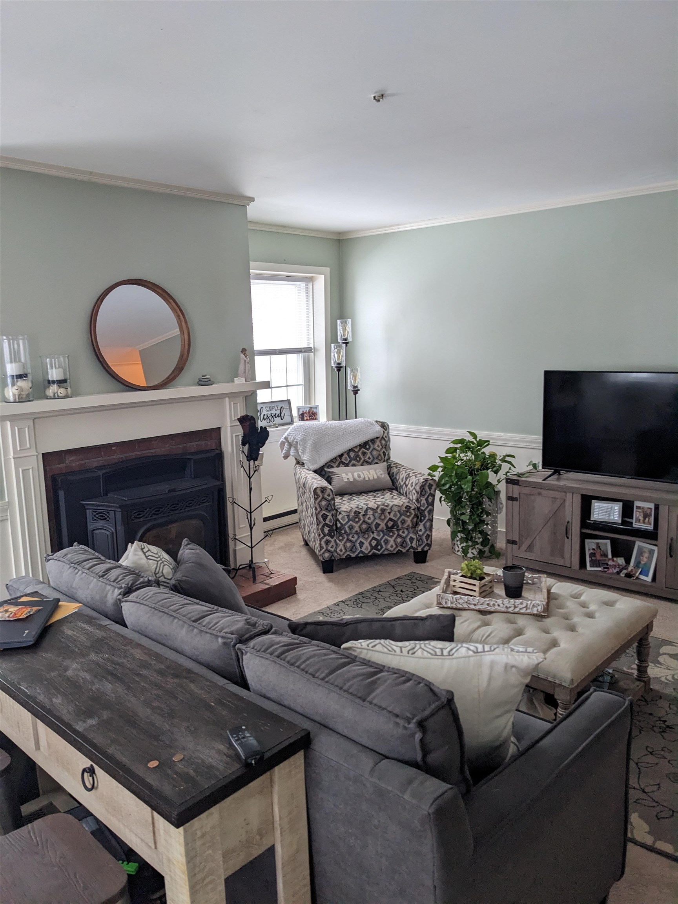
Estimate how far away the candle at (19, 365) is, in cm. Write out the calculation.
Endpoints: (13, 336), (19, 402)
Real size ≈ 31.9 cm
Size in pixels = √((19 - 13)² + (402 - 336)²) = 66 px
Focal length ≈ 700 px
Depth = focal length · real size / size in pixels = 700 · 31.9 / 66 = 338.3 cm
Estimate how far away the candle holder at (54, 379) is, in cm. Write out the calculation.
Endpoints: (54, 355), (57, 398)
Real size ≈ 21.8 cm
Size in pixels = √((57 - 54)² + (398 - 355)²) = 43 px
Depth = focal length · real size / size in pixels = 700 · 21.8 / 43 = 354.9 cm
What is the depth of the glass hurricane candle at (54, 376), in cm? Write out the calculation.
Endpoints: (54, 355), (57, 398)
Real size ≈ 21.8 cm
Size in pixels = √((57 - 54)² + (398 - 355)²) = 43 px
Depth = focal length · real size / size in pixels = 700 · 21.8 / 43 = 354.9 cm
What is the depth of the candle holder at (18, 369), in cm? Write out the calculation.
Endpoints: (14, 336), (19, 402)
Real size ≈ 31.9 cm
Size in pixels = √((19 - 14)² + (402 - 336)²) = 66 px
Depth = focal length · real size / size in pixels = 700 · 31.9 / 66 = 338.3 cm
